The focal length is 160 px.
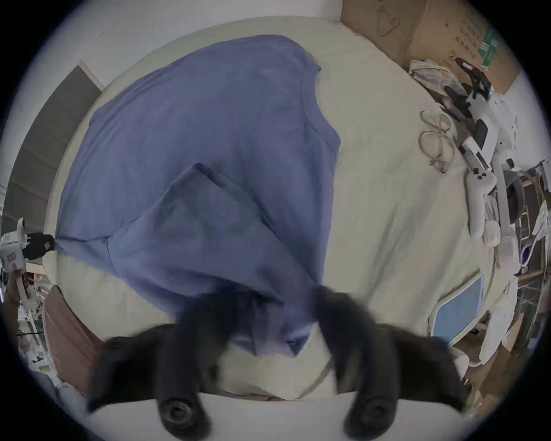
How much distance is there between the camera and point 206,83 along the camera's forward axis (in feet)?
0.65

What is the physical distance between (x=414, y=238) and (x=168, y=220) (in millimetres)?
276

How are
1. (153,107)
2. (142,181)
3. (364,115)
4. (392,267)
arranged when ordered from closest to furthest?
(392,267) < (364,115) < (142,181) < (153,107)

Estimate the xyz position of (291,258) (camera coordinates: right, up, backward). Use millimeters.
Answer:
(16, -38, -161)

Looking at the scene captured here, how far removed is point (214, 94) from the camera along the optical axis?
0.735 ft

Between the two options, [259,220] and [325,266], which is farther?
[259,220]

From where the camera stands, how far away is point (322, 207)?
132mm

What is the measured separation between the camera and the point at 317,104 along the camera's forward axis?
159mm

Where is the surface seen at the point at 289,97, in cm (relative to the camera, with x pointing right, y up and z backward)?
(1.8, 15.0, -16.2)

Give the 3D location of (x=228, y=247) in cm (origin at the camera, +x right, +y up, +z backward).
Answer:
(-5.0, -2.9, -16.8)

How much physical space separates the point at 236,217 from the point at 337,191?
108 millimetres

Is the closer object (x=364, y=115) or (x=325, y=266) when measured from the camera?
(x=325, y=266)

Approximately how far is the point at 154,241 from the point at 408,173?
0.31 meters

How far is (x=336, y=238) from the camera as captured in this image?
0.13 metres

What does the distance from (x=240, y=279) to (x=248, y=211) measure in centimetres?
7.3

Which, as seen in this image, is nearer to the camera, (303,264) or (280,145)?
(303,264)

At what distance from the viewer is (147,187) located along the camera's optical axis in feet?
0.64

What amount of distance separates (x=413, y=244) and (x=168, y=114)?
1.388ft

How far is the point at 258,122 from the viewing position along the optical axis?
15.5cm

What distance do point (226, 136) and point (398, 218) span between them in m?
0.20

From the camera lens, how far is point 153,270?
15.6cm

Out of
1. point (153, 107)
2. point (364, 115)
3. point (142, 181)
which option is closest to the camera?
point (364, 115)

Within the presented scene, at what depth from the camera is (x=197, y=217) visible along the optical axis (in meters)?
0.18
